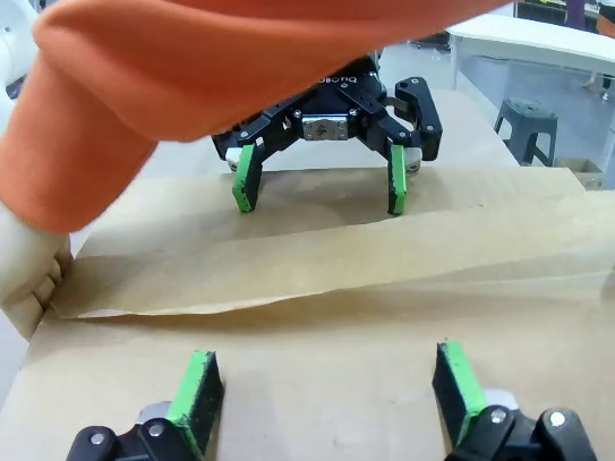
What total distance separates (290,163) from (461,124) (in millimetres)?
277

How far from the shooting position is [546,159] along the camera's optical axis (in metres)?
1.925

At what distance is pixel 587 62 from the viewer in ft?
3.762

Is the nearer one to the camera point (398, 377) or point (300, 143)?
point (398, 377)

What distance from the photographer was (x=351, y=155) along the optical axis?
511 millimetres

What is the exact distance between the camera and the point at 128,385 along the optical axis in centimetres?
14.3

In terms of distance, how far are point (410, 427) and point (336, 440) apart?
0.026m

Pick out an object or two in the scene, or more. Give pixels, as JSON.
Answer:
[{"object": "tape", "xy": [321, 259]}]

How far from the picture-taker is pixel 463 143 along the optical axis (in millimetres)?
527

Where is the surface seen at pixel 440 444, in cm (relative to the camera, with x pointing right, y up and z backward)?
(4.5, -7.2, -12.0)

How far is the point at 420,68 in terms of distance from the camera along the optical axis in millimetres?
3425

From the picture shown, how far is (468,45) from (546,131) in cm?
82.1

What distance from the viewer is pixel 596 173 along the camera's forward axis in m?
1.623

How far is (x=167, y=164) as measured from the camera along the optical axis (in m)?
0.530

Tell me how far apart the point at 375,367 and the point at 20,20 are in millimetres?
670

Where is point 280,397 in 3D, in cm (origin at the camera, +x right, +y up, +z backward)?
(-1.0, -6.0, -13.9)
